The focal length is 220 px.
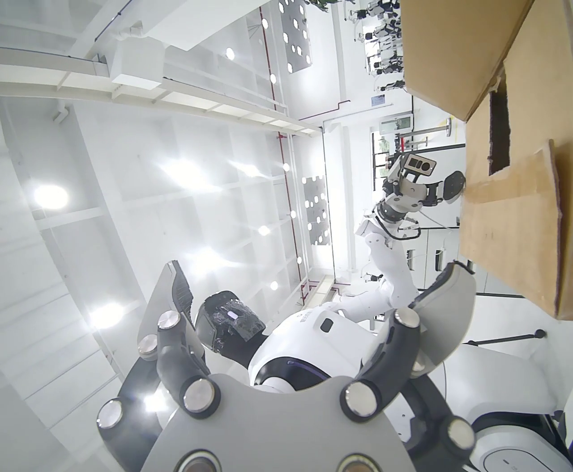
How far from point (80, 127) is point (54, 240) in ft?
4.689

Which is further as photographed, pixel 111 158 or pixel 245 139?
pixel 245 139

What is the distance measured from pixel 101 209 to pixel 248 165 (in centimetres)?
271.9

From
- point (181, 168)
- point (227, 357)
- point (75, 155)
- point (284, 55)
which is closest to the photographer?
point (227, 357)

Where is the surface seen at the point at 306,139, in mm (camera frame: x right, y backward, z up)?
(639, -5623, 2607)

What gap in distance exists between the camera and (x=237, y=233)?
14.449ft

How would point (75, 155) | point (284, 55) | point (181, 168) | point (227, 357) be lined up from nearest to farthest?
point (227, 357), point (75, 155), point (181, 168), point (284, 55)

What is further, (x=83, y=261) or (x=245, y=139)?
(x=245, y=139)

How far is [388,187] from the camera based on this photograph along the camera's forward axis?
1.519 ft

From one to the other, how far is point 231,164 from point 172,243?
6.332 ft

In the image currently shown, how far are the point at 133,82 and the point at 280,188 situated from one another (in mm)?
3472

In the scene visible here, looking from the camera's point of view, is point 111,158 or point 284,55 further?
point 284,55

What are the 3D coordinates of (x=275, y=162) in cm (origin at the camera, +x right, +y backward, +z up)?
(-16.1, -530.7, 187.5)

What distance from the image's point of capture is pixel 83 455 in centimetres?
274.8

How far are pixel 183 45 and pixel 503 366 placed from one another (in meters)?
4.018

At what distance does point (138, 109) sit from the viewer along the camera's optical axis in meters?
3.037

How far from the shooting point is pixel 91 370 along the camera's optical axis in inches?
114.05

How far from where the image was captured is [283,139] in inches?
217.89

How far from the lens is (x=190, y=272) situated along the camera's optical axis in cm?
365.2

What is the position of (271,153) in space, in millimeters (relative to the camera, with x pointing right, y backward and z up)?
(-267, -5215, 2065)

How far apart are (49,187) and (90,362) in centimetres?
234.7

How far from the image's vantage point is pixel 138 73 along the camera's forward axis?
2438 millimetres

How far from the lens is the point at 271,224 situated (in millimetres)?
5154
